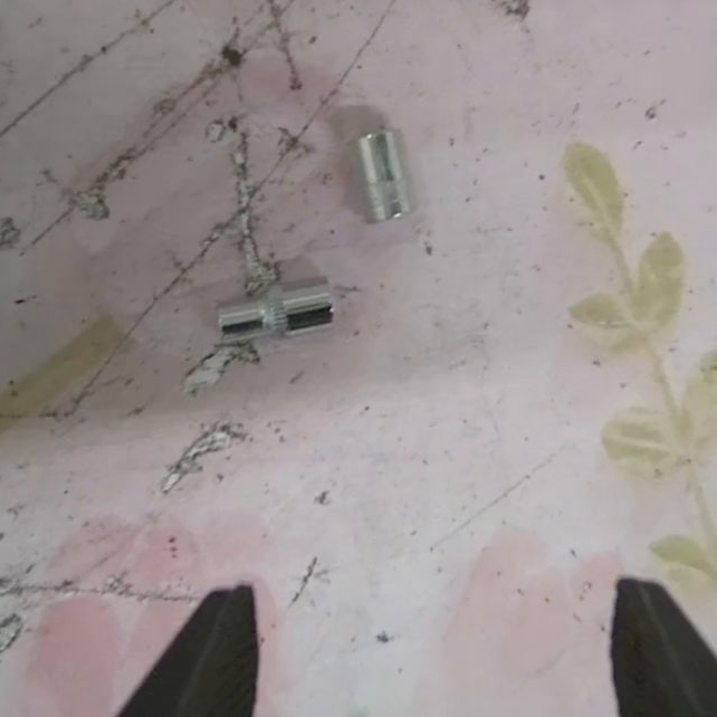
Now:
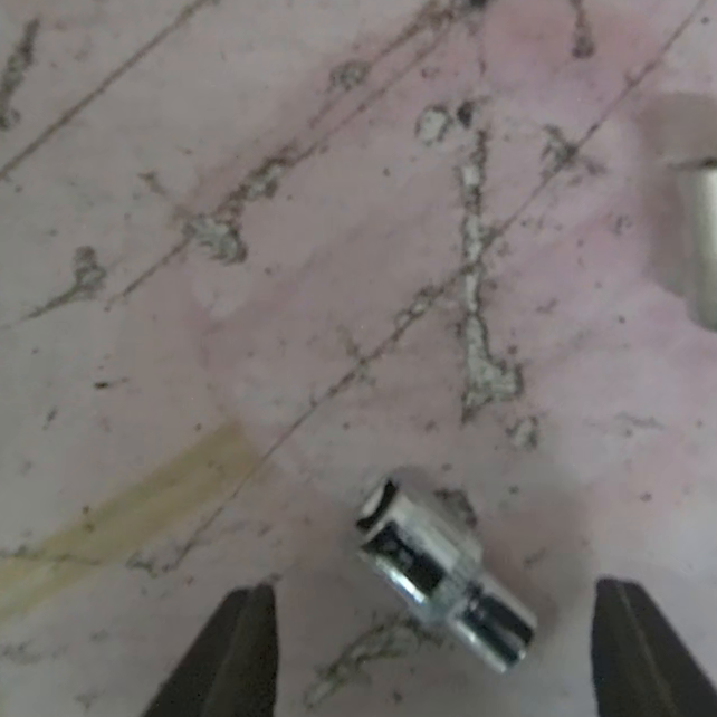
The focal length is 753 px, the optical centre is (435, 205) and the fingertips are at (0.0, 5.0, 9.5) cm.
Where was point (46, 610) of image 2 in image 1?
out of view
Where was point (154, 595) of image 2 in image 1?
[59, 433]
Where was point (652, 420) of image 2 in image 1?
[355, 287]
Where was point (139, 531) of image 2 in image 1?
[47, 392]
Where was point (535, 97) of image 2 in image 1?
[271, 112]
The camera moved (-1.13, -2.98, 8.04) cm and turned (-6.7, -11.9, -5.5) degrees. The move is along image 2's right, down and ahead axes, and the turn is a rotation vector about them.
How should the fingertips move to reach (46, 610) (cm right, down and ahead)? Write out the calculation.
Same point in image 1: out of view, so can't triangulate
Estimated depth ≈ 10.3 cm
Right of the camera ≈ -5.3 cm
Down from the camera ≈ 5.2 cm
From the fingertips = (right, down, depth) - fingertips = (-5.3, 5.2, 10.3) - (0.0, 5.0, 9.5) = (-5.3, 0.2, 0.8) cm
Would closing now pinch that exact spot? no
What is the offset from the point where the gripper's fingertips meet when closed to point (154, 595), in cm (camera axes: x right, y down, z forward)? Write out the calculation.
Same point in image 1: (59, 433)
Lens distortion: small
Without the rotation = (59, 433) rotated by (6.7, 11.9, 5.5) degrees = (231, 300)
Disparity in y = 300 - 595 = -295 px
Pixels from centre = 300 - 205 = 95 px
Depth = (focal length × move down - pixels from centre × move ahead) / disparity = (753 × (-2.98) - 95 × 8.04) / (-295) = (-2243.94 - 763.8) / (-295) = -3007.74 / (-295) = 10.2 cm
Right of the camera ≈ -3.8 cm
Down from the camera ≈ 5.0 cm
From the fingertips = (right, down, depth) - fingertips = (-3.8, 5.0, 10.2) - (0.0, 5.0, 9.5) = (-3.8, 0.0, 0.7) cm
Would closing now pinch that exact spot? maybe
